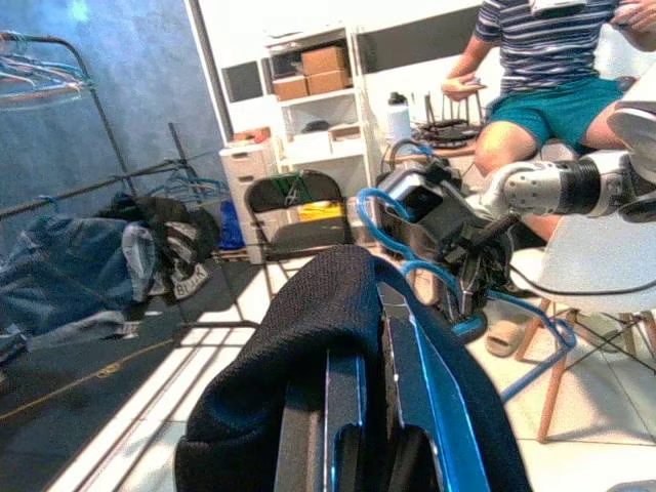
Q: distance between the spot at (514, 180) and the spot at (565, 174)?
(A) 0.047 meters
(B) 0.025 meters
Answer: A
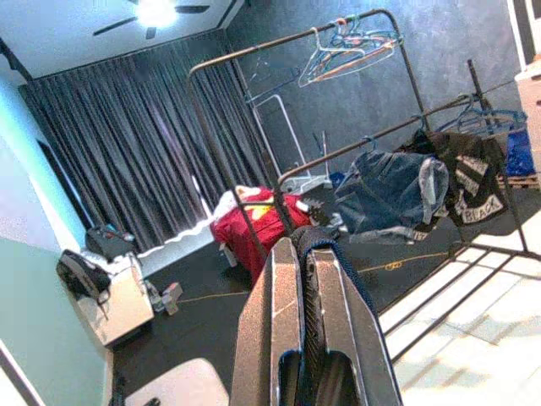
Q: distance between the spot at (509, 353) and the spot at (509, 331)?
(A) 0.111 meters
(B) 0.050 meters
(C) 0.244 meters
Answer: A
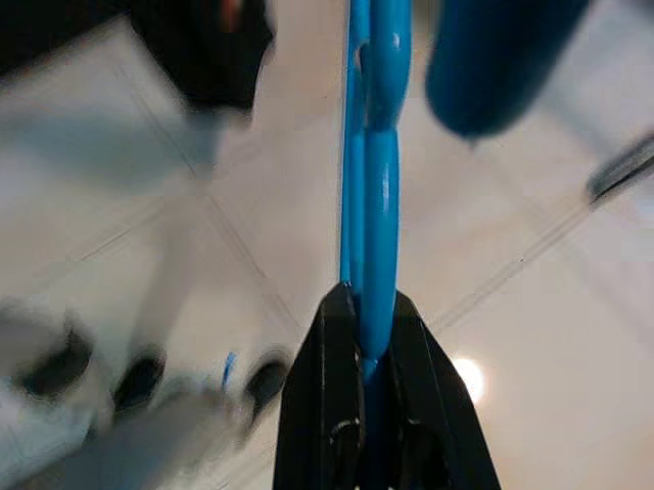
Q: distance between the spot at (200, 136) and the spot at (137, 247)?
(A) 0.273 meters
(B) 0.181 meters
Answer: A
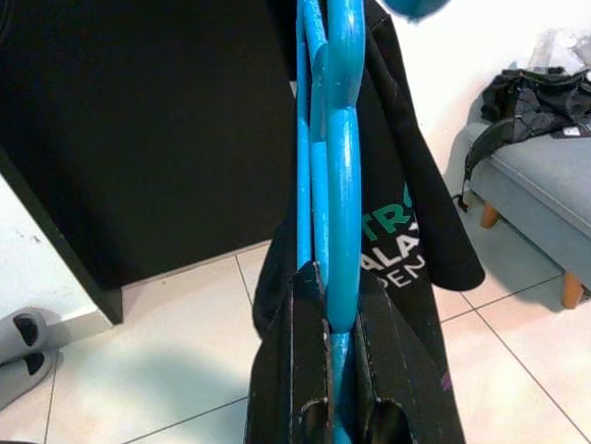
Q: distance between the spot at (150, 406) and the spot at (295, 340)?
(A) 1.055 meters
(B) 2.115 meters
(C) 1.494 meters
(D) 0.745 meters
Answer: A
